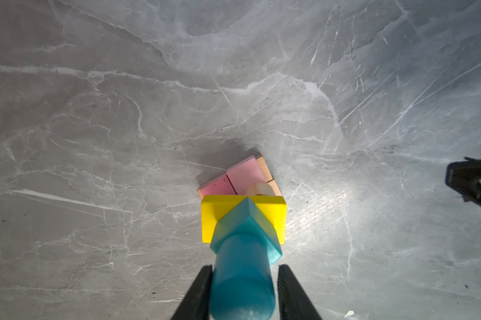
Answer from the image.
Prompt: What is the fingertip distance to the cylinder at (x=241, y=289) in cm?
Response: 1.9

